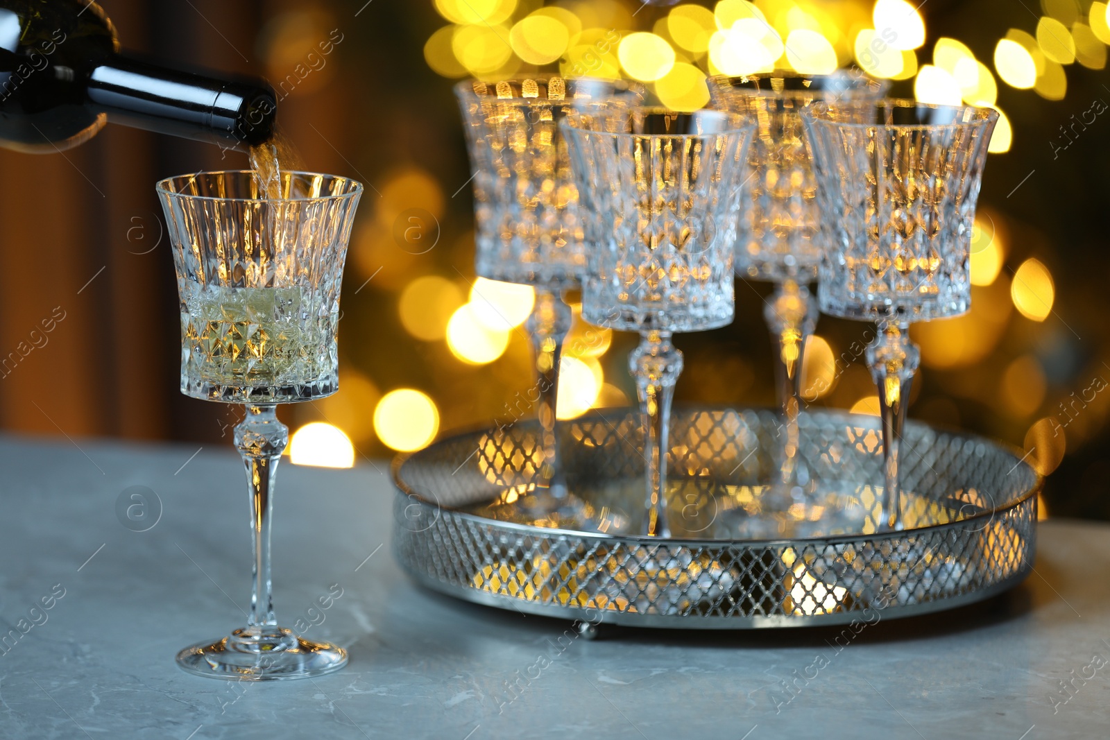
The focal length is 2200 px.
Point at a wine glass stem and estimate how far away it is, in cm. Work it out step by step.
Pixel: (260, 482)
Opposite edges: (260, 632), (262, 406)
Apparent size = sqrt((262 - 260)^2 + (632 - 406)^2) = 226 px
Actual size ≈ 9.4 cm
Distance from the camera = focal length * actual size / apparent size = 2200 * 9.4 / 226 = 91.5 cm
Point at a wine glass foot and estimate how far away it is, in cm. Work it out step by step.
Pixel: (262, 656)
Opposite edges: (177, 658), (347, 656)
Apparent size = sqrt((347 - 177)^2 + (658 - 656)^2) = 170 px
Actual size ≈ 7.1 cm
Distance from the camera = focal length * actual size / apparent size = 2200 * 7.1 / 170 = 91.9 cm
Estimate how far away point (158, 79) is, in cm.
93.9
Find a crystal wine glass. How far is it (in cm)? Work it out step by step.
Pixel: (259, 357)
Opposite edges: (254, 175), (263, 677)
Apparent size = sqrt((263 - 254)^2 + (677 - 175)^2) = 502 px
Actual size ≈ 20.4 cm
Distance from the camera = focal length * actual size / apparent size = 2200 * 20.4 / 502 = 89.4 cm
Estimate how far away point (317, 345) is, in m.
0.903
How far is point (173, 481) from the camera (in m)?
1.192
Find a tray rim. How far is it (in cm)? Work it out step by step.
Pixel: (710, 541)
Opposite edges: (399, 488), (1043, 484)
Apparent size = sqrt((1043 - 399)^2 + (488 - 484)^2) = 644 px
Actual size ≈ 29.8 cm
Distance from the camera = focal length * actual size / apparent size = 2200 * 29.8 / 644 = 101.8 cm
